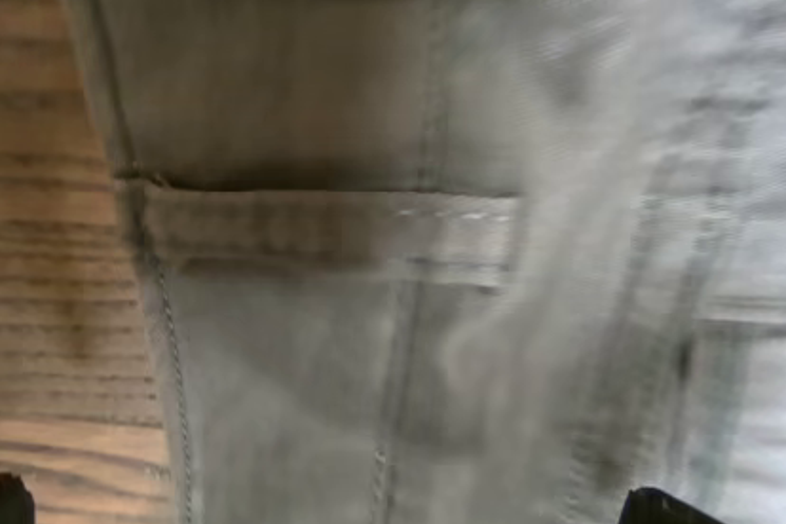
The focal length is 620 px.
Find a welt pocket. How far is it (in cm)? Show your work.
Pixel: (416, 236)
Endpoints: (126, 220), (513, 242)
Size in the image = sqrt((513 - 126)**2 + (242 - 220)**2) = 388 px
True size ~ 6.4 cm
Distance from the camera = focal length * true size / size in the image = 620 * 6.4 / 388 = 10.2 cm
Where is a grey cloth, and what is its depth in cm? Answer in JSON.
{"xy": [657, 103], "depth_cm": 9.4}
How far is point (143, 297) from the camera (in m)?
0.11
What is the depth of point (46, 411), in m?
0.12
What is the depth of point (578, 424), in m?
0.12
